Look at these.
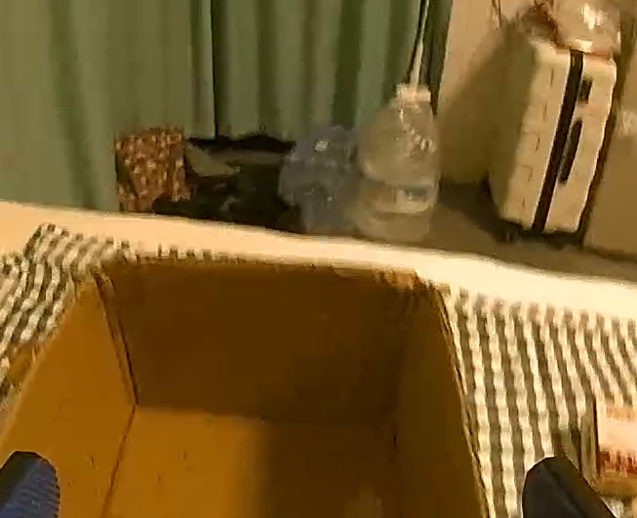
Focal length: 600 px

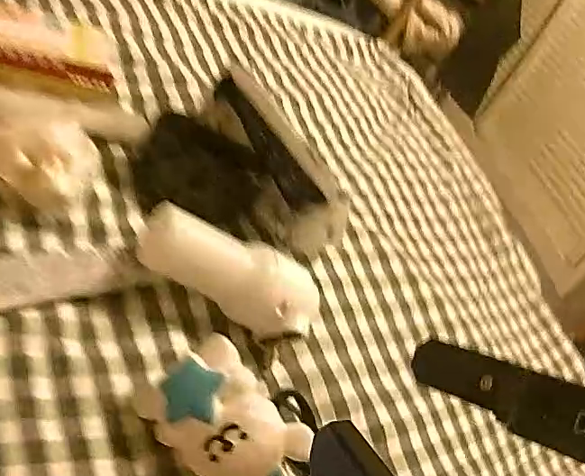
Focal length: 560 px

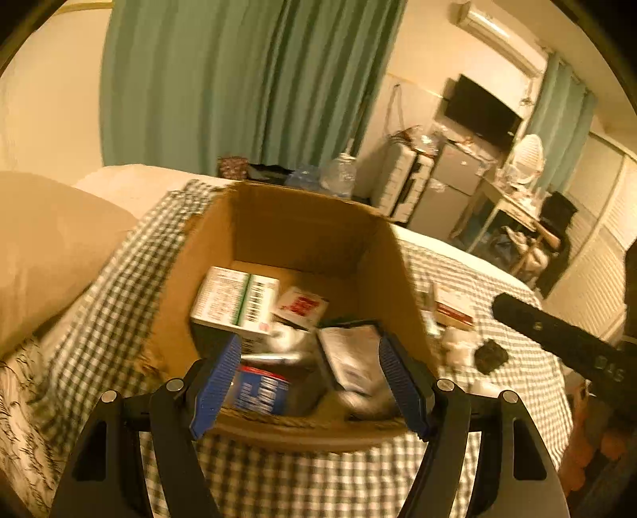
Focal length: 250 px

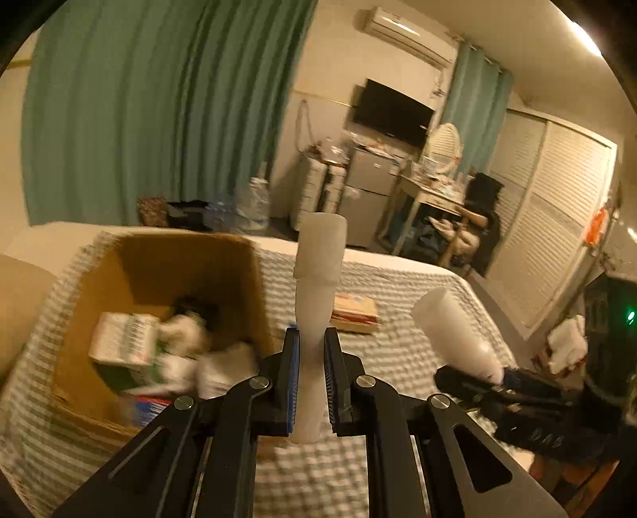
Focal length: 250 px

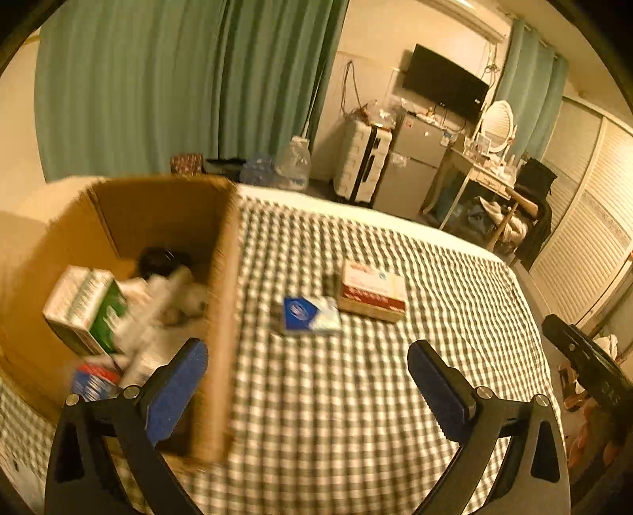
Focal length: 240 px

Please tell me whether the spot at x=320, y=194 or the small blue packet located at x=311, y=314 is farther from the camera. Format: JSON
{"answer": "spot at x=320, y=194"}

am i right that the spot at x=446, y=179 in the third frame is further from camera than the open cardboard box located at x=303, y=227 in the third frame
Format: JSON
{"answer": true}

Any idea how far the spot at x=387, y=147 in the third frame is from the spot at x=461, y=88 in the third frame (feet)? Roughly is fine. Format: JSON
{"answer_ft": 3}

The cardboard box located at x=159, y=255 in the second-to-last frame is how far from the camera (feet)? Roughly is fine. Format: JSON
{"answer_ft": 1}

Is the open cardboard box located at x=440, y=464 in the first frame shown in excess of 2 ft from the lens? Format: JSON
{"answer": false}

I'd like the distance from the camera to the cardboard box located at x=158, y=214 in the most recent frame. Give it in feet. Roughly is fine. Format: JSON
{"answer_ft": 1}

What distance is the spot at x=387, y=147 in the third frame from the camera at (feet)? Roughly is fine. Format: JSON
{"answer_ft": 6}

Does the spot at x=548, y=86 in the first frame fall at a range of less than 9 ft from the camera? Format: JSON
{"answer": true}

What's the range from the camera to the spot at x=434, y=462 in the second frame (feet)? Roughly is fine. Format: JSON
{"answer_ft": 1}

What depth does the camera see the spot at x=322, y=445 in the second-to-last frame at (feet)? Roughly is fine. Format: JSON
{"answer_ft": 1}

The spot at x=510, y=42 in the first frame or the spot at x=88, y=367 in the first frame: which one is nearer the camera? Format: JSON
{"answer": "spot at x=88, y=367 in the first frame"}

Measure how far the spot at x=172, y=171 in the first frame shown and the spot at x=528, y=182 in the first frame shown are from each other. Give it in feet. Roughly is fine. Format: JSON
{"answer_ft": 4}

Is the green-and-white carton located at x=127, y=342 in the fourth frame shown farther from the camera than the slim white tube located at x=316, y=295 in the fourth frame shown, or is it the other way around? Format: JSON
{"answer": "green-and-white carton"}

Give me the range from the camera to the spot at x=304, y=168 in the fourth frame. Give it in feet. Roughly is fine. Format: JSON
{"answer_ft": 6}

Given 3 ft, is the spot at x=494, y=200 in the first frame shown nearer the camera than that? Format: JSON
{"answer": false}

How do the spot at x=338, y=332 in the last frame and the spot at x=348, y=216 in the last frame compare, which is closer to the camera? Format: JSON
{"answer": "spot at x=338, y=332 in the last frame"}

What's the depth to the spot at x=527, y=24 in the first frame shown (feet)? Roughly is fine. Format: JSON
{"answer_ft": 6}

